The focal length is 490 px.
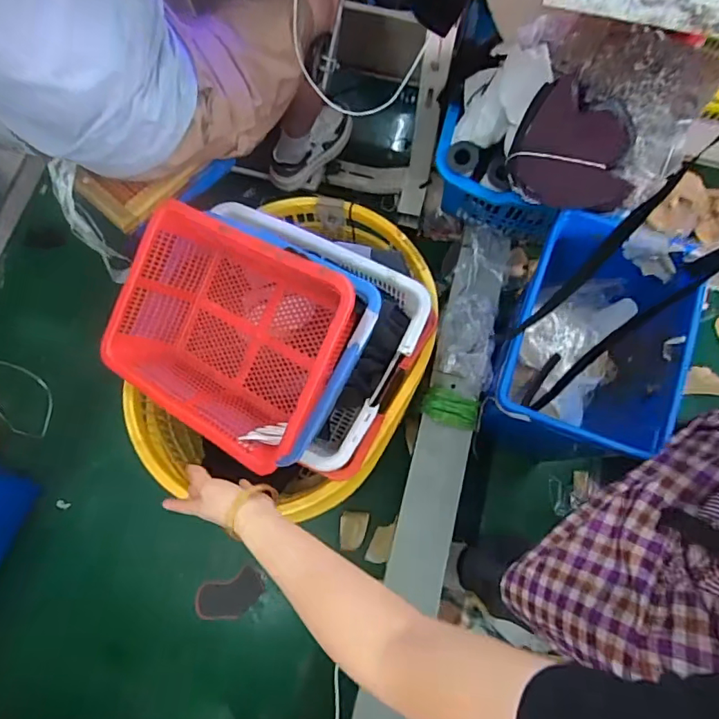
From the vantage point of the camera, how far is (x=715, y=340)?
1220 mm

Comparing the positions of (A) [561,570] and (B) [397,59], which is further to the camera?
(B) [397,59]

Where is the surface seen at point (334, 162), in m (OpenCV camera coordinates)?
(-0.068, -0.529, 1.316)

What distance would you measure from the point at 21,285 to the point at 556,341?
132.1 centimetres

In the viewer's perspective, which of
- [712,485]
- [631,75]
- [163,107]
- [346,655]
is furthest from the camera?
[631,75]

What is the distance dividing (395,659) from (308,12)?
91.0 cm

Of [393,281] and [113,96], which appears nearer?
[113,96]

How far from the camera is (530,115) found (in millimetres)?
832

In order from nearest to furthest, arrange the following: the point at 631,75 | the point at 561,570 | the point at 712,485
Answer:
the point at 712,485 → the point at 561,570 → the point at 631,75

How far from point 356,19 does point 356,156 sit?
364mm

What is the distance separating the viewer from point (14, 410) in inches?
46.56

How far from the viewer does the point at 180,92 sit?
72.6 cm

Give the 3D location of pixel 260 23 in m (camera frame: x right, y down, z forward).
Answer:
(-0.153, -0.523, 0.765)

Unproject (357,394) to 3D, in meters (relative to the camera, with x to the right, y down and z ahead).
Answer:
(-0.003, 0.061, 0.863)

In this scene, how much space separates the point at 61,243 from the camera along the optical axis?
1290mm

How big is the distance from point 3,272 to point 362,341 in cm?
109.9

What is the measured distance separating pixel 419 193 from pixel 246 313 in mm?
623

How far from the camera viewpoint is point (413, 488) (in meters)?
0.915

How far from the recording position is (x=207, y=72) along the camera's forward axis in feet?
2.442

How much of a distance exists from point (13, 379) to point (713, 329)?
173.9 cm

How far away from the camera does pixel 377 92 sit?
4.401 feet

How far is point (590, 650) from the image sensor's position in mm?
550

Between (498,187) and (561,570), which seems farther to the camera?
(498,187)
